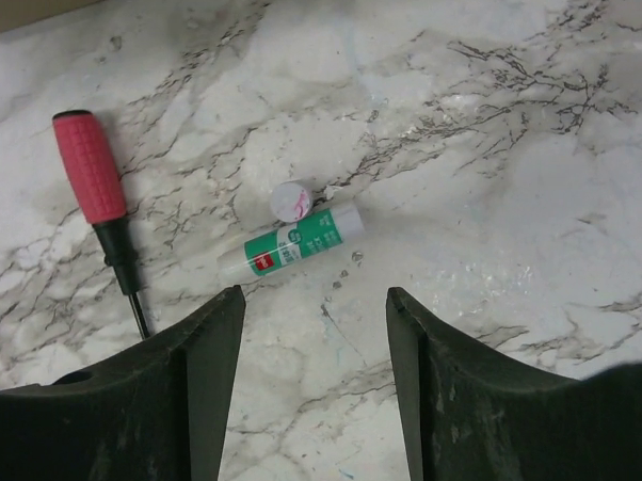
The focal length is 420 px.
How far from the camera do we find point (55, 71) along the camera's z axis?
0.222 meters

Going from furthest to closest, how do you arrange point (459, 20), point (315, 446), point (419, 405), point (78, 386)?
1. point (315, 446)
2. point (459, 20)
3. point (419, 405)
4. point (78, 386)

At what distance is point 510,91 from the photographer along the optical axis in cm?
20.8

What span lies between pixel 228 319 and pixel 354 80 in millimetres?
141

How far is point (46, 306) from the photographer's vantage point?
24.4cm

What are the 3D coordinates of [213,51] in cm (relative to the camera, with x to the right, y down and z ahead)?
(-5.5, -9.7, 21.5)

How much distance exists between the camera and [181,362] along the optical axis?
0.091 metres

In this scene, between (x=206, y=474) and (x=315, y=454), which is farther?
(x=315, y=454)

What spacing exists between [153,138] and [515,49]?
7.54 inches

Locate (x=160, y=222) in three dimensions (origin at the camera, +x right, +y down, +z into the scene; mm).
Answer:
(-88, -10, 231)

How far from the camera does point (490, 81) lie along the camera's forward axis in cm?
20.8

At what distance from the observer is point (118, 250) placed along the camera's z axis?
222mm

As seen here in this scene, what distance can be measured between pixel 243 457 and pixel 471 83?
0.810 feet

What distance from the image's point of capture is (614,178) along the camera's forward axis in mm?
211

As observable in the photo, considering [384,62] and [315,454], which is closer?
[384,62]

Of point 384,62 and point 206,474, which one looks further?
point 384,62

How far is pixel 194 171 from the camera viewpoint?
0.225 metres

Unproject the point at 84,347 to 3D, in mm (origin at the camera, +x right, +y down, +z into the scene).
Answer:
(-139, 63, 246)

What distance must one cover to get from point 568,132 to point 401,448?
197 mm

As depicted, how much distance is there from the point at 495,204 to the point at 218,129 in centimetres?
15.1

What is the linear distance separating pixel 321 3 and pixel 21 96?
0.547 feet

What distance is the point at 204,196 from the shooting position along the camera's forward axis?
0.745 feet

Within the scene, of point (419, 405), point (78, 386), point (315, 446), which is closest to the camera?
point (78, 386)
